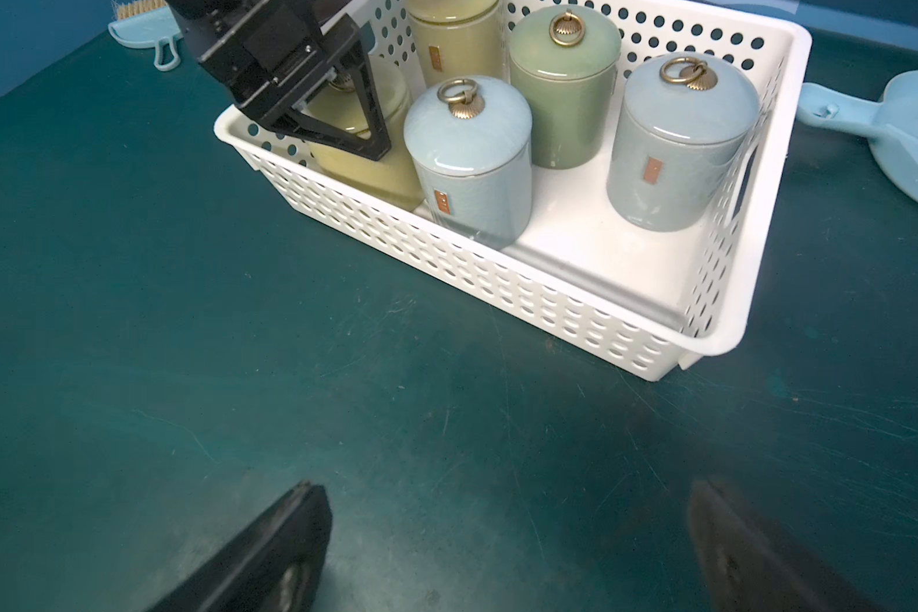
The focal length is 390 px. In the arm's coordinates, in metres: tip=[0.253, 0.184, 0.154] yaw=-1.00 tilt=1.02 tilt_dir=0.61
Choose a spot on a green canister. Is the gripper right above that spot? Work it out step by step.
Green canister: at (566, 42)
Spot straight below the gripper: (524, 537)
Error right in the picture ≈ 0.033 m
Error up in the picture ≈ 0.269 m
Picture right, in the arm's axes = (cos(yaw), sin(yaw)) = (cos(-1.00), sin(-1.00)) = (0.540, -0.841)
Picture up, in the arm's axes = (-sin(yaw), cos(yaw)) = (0.841, 0.540)
Move = error right × picture right + error up × picture up = 0.033 × (0.540, -0.841) + 0.269 × (0.841, 0.540) = (0.244, 0.118) m
New position = tip + move = (0.253, 0.184) + (0.244, 0.118) = (0.497, 0.302) m
Distance to move = √(0.244² + 0.118²) = 0.271 m
Lined up (within 0.02 m)? 0.271 ≥ 0.02, so no
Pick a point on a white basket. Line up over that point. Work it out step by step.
White basket: at (643, 295)
Spot straight below the gripper: (524, 537)
Error right in the picture ≈ 0.089 m
Error up in the picture ≈ 0.142 m
Picture right, in the arm's axes = (cos(yaw), sin(yaw)) = (cos(-1.00), sin(-1.00)) = (0.540, -0.841)
Picture up, in the arm's axes = (-sin(yaw), cos(yaw)) = (0.841, 0.540)
Move = error right × picture right + error up × picture up = 0.089 × (0.540, -0.841) + 0.142 × (0.841, 0.540) = (0.167, 0.002) m
New position = tip + move = (0.253, 0.184) + (0.167, 0.002) = (0.420, 0.186) m
Distance to move = √(0.167² + 0.002²) = 0.167 m
Lined up to begin with (within 0.02 m)? 0.167 ≥ 0.02, so no
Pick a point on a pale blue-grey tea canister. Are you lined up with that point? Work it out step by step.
Pale blue-grey tea canister: at (690, 101)
Spot straight below the gripper: (524, 537)
Error right in the picture ≈ 0.105 m
Error up in the picture ≈ 0.212 m
Picture right, in the arm's axes = (cos(yaw), sin(yaw)) = (cos(-1.00), sin(-1.00)) = (0.540, -0.841)
Picture up, in the arm's axes = (-sin(yaw), cos(yaw)) = (0.841, 0.540)
Move = error right × picture right + error up × picture up = 0.105 × (0.540, -0.841) + 0.212 × (0.841, 0.540) = (0.235, 0.026) m
New position = tip + move = (0.253, 0.184) + (0.235, 0.026) = (0.488, 0.210) m
Distance to move = √(0.235² + 0.026²) = 0.236 m
Lined up (within 0.02 m)? 0.236 ≥ 0.02, so no
